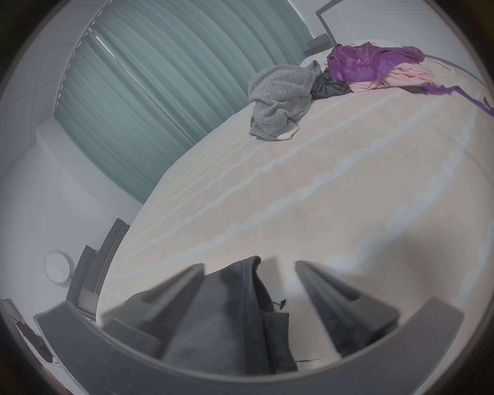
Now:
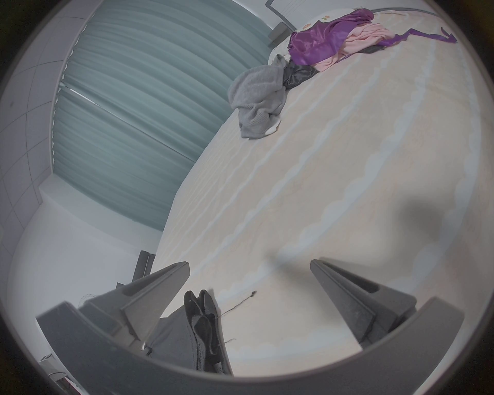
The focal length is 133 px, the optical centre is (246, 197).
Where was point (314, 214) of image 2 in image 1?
[314, 260]
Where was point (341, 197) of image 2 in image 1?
[353, 250]
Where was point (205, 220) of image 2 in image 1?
[185, 213]
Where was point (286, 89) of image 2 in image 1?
[312, 98]
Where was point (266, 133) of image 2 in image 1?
[278, 137]
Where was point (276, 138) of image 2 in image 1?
[288, 147]
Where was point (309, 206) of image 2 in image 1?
[310, 247]
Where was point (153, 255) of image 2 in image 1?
[127, 226]
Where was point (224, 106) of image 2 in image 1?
[240, 96]
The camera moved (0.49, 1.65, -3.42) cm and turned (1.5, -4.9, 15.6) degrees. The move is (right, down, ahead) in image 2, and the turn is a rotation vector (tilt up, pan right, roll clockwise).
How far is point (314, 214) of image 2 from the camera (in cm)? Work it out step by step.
Same point in image 1: (314, 260)
Lens distortion: too large to triangulate
Depth by eye ≈ 11.4 cm
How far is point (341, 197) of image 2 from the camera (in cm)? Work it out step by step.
Same point in image 1: (353, 250)
Lens distortion: too large to triangulate
Depth by eye ≈ 10.0 cm
